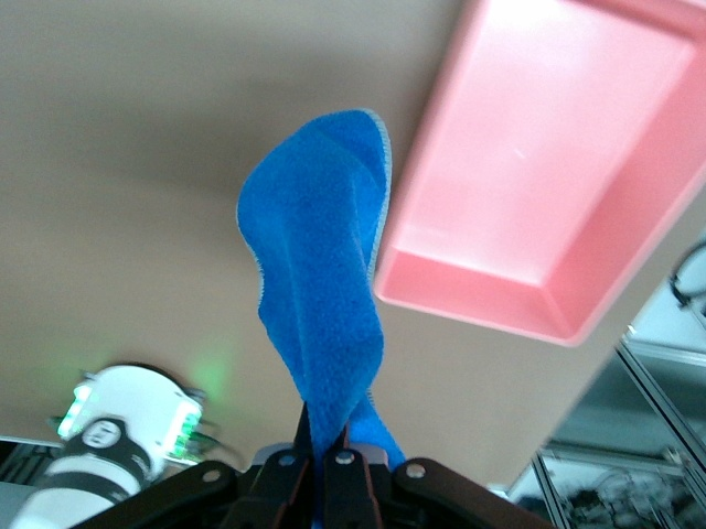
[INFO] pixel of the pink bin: (530, 187)
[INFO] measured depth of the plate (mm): Not visible.
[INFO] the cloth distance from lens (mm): 148
